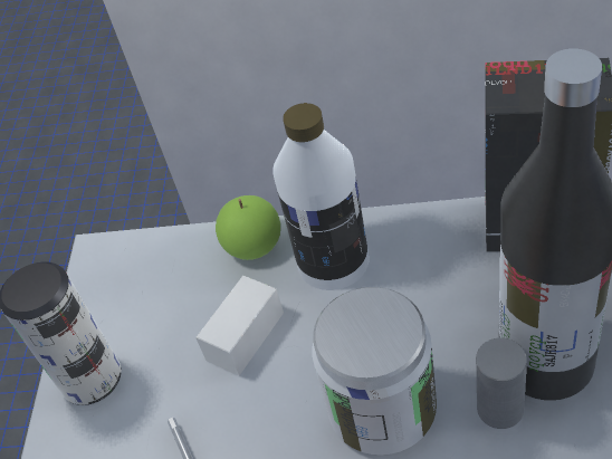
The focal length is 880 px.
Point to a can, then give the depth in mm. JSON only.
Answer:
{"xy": [60, 332], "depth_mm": 663}

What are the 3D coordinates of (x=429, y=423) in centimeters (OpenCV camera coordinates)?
(9.4, 14.8, 66.5)

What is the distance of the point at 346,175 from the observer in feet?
2.267

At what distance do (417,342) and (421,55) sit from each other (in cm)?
58.6

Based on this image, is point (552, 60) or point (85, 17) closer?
point (552, 60)

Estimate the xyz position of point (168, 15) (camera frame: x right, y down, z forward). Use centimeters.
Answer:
(-16.7, -25.9, 106.1)

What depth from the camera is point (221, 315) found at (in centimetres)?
73.3

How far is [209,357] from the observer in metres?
0.741

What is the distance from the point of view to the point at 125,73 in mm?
2185

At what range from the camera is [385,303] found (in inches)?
24.63

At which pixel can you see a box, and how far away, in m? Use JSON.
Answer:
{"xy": [240, 325], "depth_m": 0.723}

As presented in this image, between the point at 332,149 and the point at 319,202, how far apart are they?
0.044 metres

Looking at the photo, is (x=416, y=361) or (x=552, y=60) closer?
(x=552, y=60)

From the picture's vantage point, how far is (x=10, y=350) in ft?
5.508

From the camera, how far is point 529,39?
107.9 cm

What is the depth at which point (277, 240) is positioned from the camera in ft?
2.629

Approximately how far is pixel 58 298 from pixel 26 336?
4.3 cm

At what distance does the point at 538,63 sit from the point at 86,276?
45.4cm

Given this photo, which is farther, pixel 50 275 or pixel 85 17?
pixel 85 17
